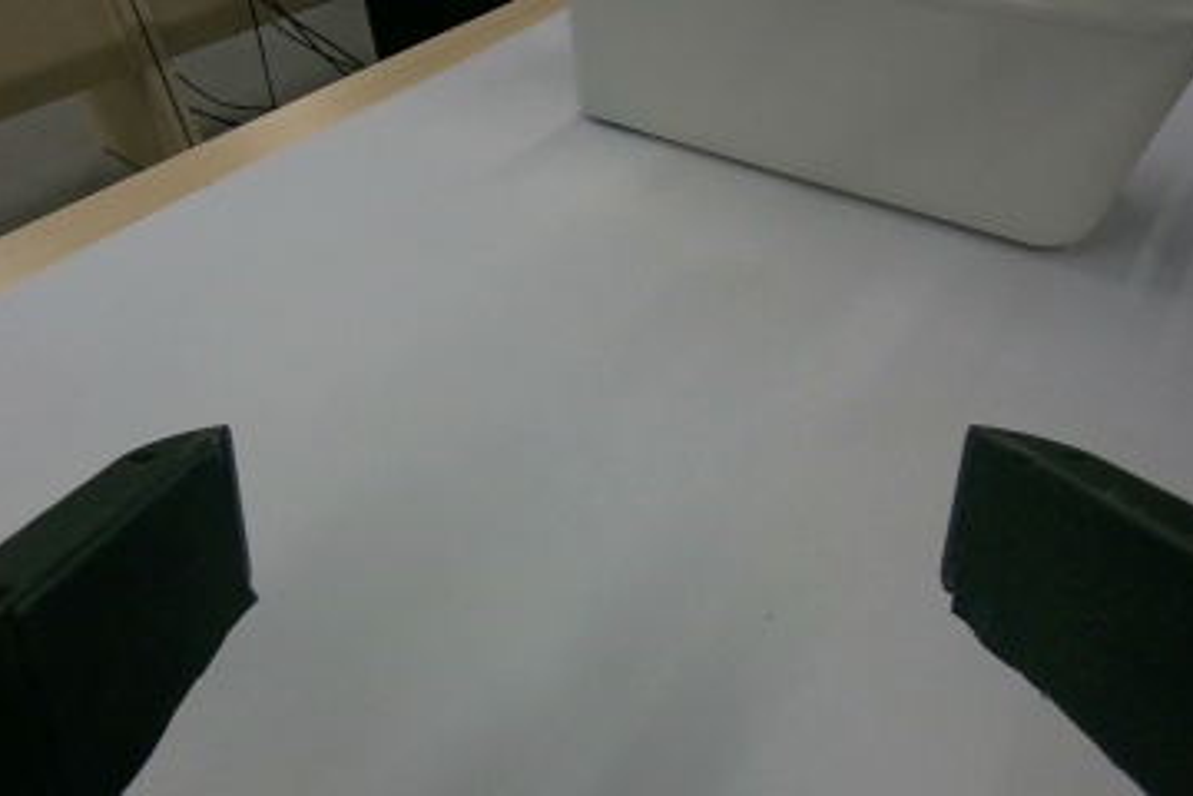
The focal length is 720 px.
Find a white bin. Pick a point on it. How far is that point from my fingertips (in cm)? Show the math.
Where the fingertips would meet: pixel (598, 446), depth ~ 11.4 cm
White bin: pixel (972, 111), depth ~ 28.8 cm
Ahead = object depth - fingertip depth = 28.8 - 11.4 = 17.4 cm
Right of the fingertips ~ 16.6 cm
Down from the fingertips ~ -12.4 cm
Straight-line distance = sqrt(ahead**2 + right**2 + down**2) = sqrt(17.4**2 + 16.6**2 + (-12.4)**2) = 27.1 cm
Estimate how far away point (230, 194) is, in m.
0.388
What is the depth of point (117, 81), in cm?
157.2
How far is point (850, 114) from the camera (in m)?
0.320
